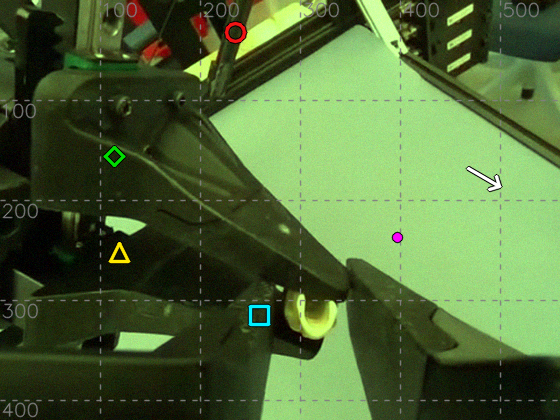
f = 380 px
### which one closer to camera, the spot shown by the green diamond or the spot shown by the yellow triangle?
The spot shown by the green diamond.

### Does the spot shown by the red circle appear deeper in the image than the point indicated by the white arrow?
yep

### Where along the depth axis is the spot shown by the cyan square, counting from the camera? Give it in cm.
The camera is 7.0 cm from the spot shown by the cyan square.

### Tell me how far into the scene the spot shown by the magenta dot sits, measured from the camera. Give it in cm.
That's 33.3 cm.

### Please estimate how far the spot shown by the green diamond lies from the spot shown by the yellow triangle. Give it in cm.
Estimated: 4.3 cm.

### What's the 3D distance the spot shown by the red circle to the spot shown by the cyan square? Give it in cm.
About 50.1 cm.

